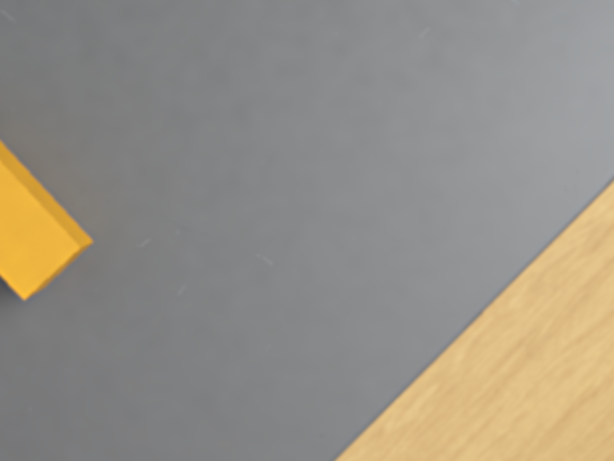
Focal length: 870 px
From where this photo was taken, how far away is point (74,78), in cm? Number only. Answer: 37.7
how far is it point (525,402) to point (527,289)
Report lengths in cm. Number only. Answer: 15.7
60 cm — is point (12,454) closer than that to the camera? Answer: Yes.
